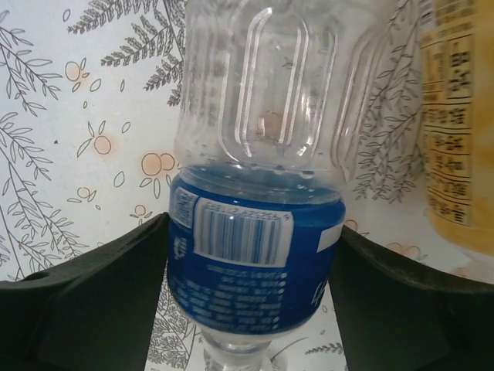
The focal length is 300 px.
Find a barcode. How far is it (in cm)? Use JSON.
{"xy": [245, 236], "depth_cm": 9.4}
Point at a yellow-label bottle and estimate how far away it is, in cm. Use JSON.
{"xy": [457, 42], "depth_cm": 9.6}
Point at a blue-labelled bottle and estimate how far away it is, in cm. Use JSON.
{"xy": [279, 73], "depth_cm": 13.6}
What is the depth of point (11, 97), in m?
0.136
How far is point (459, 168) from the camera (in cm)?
10.7
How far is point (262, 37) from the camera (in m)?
0.132
